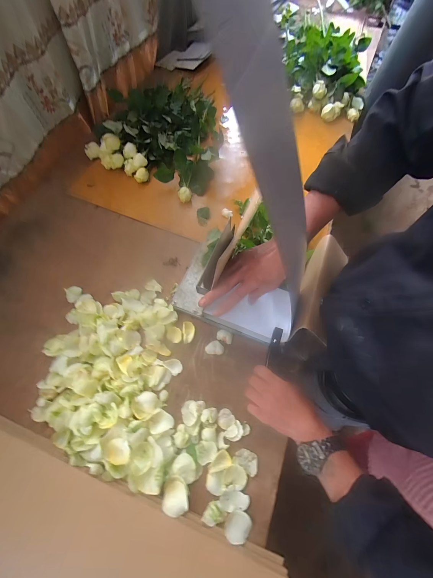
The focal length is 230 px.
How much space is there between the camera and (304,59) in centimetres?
93.7

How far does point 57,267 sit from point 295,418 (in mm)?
659

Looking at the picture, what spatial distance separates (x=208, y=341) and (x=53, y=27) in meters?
0.890

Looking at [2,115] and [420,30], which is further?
[420,30]

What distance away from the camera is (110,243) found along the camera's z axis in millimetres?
650

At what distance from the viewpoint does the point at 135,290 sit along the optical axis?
591 millimetres

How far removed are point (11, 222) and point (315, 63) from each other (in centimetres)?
126.0

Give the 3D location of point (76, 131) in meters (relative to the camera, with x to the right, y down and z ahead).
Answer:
(-0.457, -0.516, 0.750)

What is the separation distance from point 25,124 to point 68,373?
2.221 feet

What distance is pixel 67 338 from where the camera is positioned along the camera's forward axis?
1.716 feet

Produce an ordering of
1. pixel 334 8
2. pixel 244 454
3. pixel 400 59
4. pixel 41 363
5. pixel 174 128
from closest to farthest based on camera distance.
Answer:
pixel 244 454 < pixel 41 363 < pixel 174 128 < pixel 400 59 < pixel 334 8

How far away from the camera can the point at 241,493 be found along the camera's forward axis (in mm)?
427

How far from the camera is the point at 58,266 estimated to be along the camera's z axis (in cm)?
61.3

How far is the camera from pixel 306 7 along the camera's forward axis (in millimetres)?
1350

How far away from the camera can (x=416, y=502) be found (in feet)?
1.416

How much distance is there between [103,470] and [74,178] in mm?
752

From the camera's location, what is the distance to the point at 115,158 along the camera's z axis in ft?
2.325

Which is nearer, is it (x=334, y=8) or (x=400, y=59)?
(x=400, y=59)

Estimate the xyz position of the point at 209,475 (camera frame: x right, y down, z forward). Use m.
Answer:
(-0.014, 0.353, 0.434)

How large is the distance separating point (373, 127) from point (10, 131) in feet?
2.710

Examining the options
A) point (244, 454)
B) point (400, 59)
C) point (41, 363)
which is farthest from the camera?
point (400, 59)

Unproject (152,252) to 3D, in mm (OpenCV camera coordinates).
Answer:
(-180, -101, 640)

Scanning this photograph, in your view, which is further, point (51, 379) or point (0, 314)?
point (0, 314)
